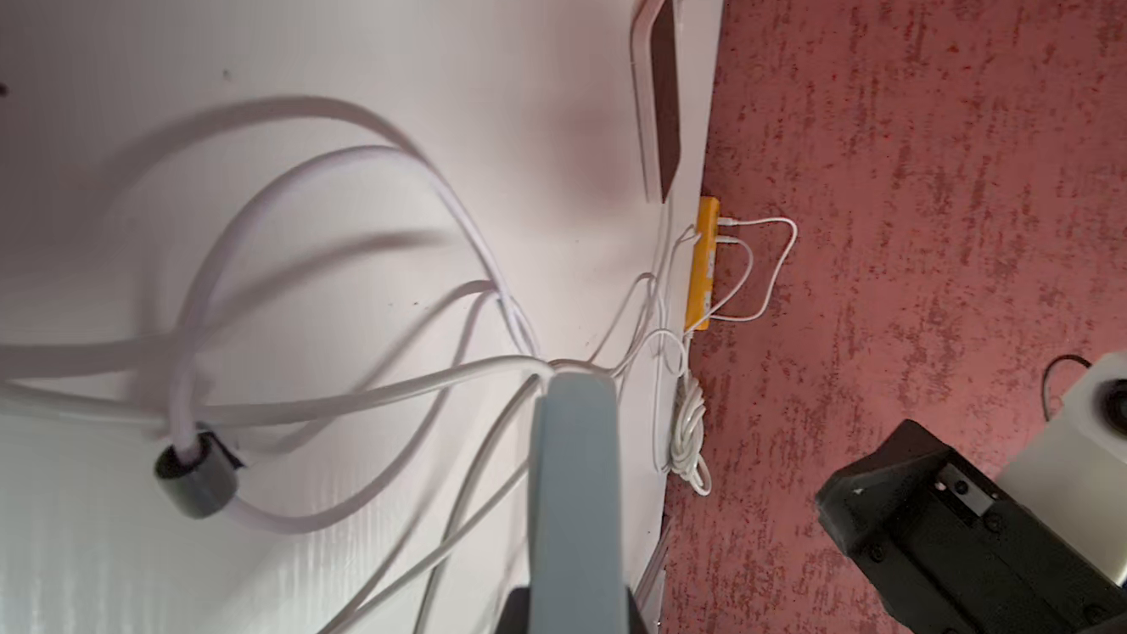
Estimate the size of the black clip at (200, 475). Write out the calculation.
True span ≈ 1.5 cm
Endpoints: (179, 452), (227, 504)
Apparent span = √((227 - 179)² + (504 - 452)²) = 71 px
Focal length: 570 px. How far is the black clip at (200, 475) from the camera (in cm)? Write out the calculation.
Depth = focal length · true span / apparent span = 570 · 1.5 / 71 = 12.0 cm
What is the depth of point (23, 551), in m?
0.109
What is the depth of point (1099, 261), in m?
0.613
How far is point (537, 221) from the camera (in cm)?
29.5
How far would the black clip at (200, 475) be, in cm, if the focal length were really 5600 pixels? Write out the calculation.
Depth = focal length · true span / apparent span = 5600 · 1.5 / 71 = 118.3 cm
